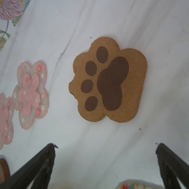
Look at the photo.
[request] Quick one: depth of the paw coaster located at (108, 80)? [cm]
[reply] Approximately 15.2 centimetres.
[request] Tell me the sideways distance I'd have to cover to line up with the paw coaster located at (108, 80). [cm]
[reply] 0.8 centimetres right.
